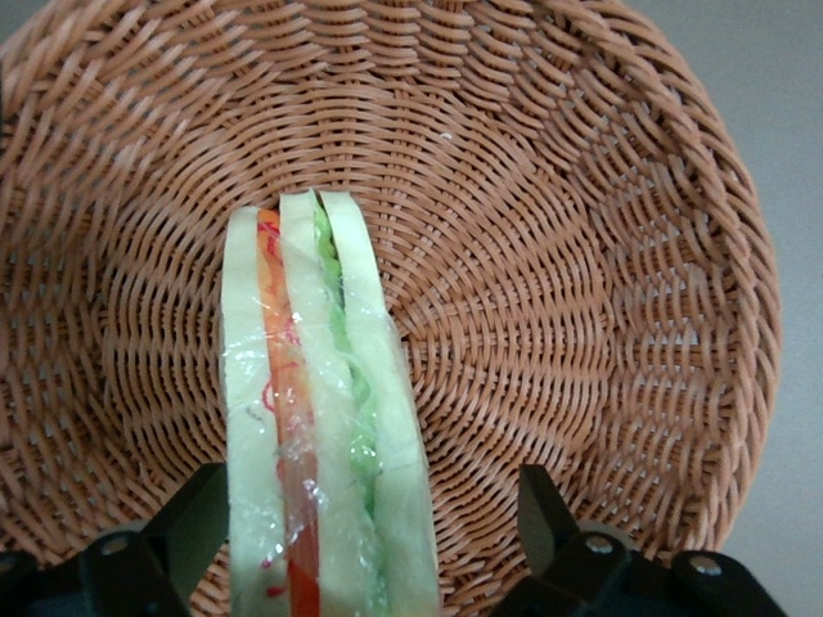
How far is the sandwich at x=323, y=424 from the tool's pointing line, up or down, in the wrist camera image? Use a full sentence. The up/down move of the end effector in its own frame that lines it up with the sandwich at x=323, y=424 is 30 mm up.
how much the gripper must go left-right, up-down and front-back for touching the basket at x=579, y=257? Use a full sentence. The end effector reaches the basket at x=579, y=257 with its fingertips after moving 80 mm right, 68 mm up and 53 mm forward.
is the sandwich at x=323, y=424 more right than the gripper fingers
Reply YES or NO. NO.
